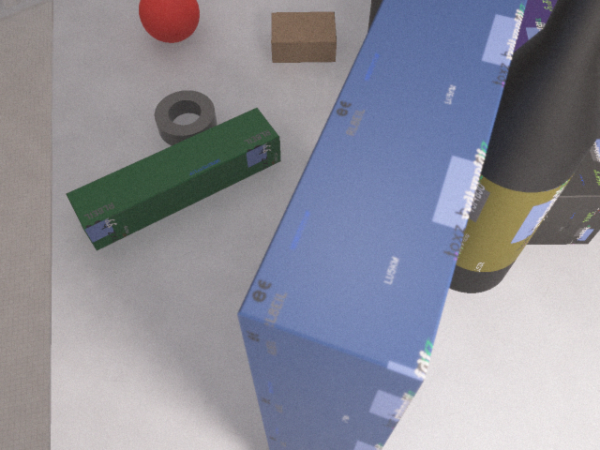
The box at (174, 178) is at a depth of 51.0 cm.
Of the point at (202, 16) and the point at (496, 137), the one with the larger depth is the point at (202, 16).
Of the point at (209, 145) and the point at (334, 393), the camera is farther from the point at (209, 145).
